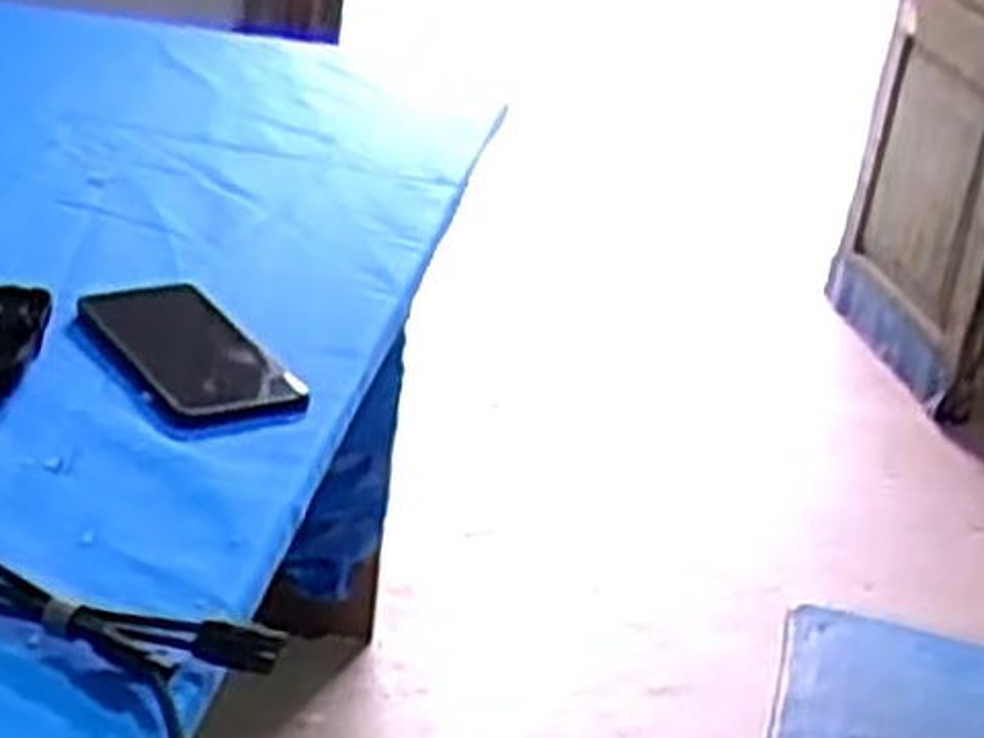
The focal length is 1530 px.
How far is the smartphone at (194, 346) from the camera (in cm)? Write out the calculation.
Edge pixels: (78, 303), (306, 405)
Physical size across the view ≈ 14.1 cm
Apparent size = √((306 - 78)² + (405 - 303)²) = 250 px
Depth = focal length · physical size / apparent size = 1530 · 14.1 / 250 = 86.3 cm
